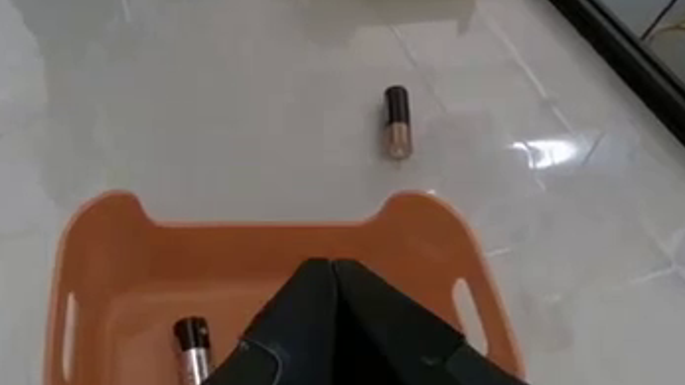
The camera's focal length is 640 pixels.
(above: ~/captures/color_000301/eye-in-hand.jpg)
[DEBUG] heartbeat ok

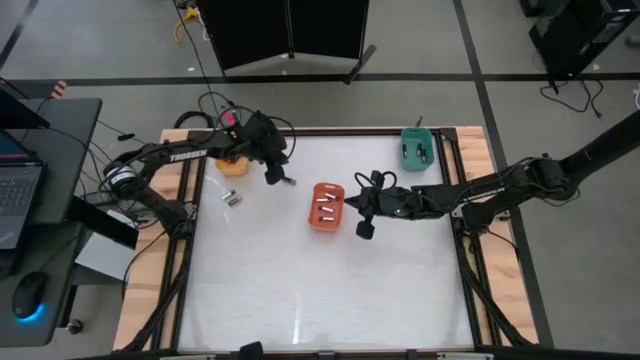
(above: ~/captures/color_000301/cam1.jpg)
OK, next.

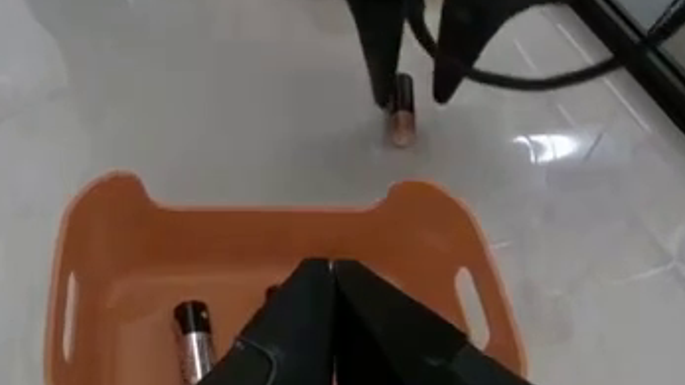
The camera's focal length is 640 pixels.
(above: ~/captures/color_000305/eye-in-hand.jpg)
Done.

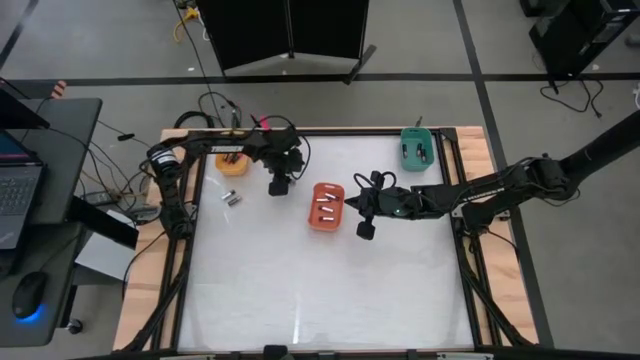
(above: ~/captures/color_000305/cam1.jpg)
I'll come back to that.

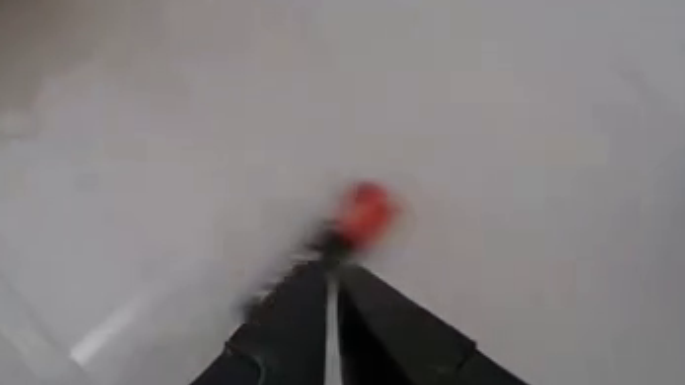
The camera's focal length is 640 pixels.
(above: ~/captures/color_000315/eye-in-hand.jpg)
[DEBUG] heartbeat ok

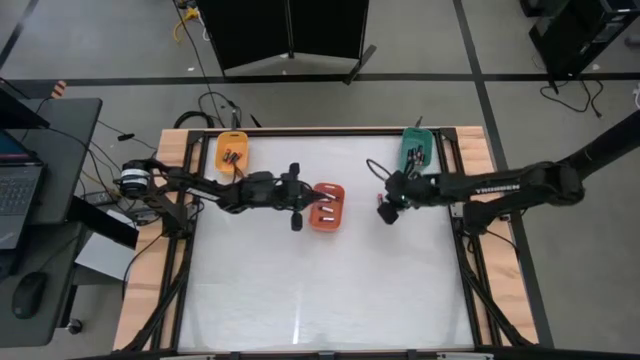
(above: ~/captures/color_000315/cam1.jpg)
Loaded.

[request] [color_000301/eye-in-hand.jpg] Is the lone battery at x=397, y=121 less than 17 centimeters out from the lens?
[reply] No.
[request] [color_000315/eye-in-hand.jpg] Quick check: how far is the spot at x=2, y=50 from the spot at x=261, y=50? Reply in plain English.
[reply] Roughly 8.2 centimeters.
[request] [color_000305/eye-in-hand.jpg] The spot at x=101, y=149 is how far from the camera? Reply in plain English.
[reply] 31.6 centimeters, roughly.
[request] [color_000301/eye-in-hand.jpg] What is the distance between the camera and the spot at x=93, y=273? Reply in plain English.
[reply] It's about 24.3 centimeters away.
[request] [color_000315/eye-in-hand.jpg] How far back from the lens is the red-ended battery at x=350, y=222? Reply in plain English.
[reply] I'd estimate 17.5 centimeters.
